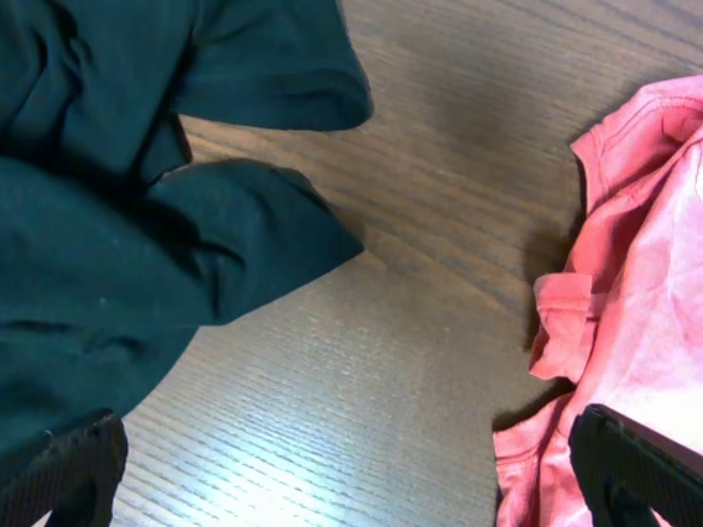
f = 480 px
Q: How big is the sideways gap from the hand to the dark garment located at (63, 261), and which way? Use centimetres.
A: left by 15 cm
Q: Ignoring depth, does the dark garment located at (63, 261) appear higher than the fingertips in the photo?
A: yes
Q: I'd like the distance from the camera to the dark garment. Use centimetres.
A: approx. 24 cm
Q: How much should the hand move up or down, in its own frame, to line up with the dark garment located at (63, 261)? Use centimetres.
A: down by 3 cm
